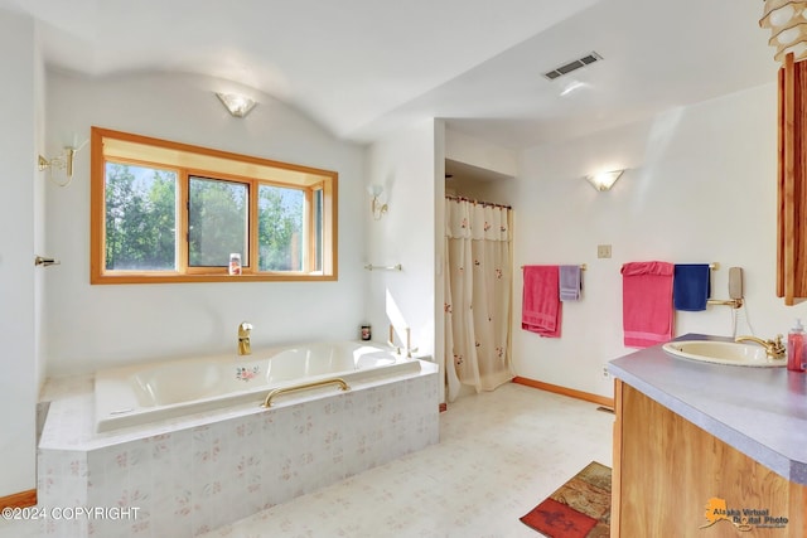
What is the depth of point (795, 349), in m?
1.22
